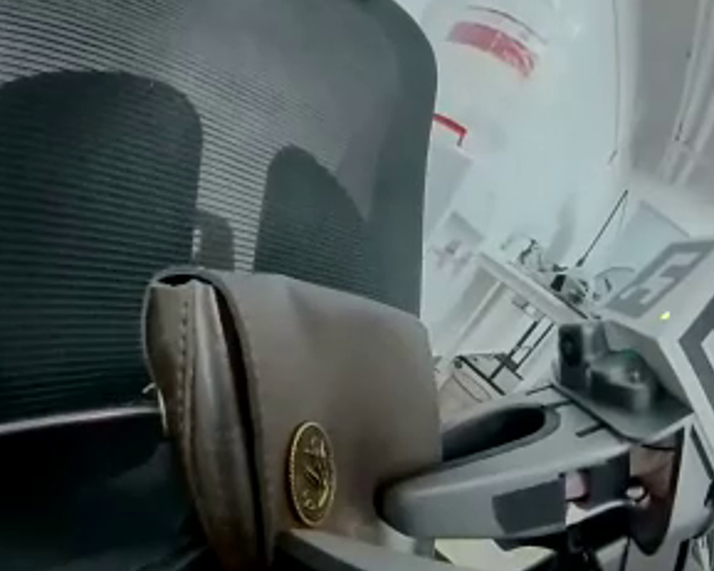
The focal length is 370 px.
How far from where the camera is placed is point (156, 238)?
16.9 cm

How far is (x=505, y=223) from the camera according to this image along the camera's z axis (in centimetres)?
183.1

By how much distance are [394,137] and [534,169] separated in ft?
5.572

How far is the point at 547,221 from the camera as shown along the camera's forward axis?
7.855 feet

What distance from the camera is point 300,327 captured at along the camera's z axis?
0.115 m

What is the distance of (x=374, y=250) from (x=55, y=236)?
0.244 metres

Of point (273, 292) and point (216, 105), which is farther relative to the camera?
point (216, 105)

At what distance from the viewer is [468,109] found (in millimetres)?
804

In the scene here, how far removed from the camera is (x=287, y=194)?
0.816ft

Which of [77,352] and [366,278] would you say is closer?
[77,352]

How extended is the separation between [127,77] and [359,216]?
19.8 centimetres

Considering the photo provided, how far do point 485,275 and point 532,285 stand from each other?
38.2 centimetres

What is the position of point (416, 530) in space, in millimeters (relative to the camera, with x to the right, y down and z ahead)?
(29, 94, 132)

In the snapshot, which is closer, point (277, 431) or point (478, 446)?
point (277, 431)

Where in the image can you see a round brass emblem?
(307, 468)

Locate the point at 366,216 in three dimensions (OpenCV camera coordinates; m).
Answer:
(0.009, -0.058, 0.322)

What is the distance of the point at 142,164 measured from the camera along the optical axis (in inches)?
6.45

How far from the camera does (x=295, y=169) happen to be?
0.256 metres
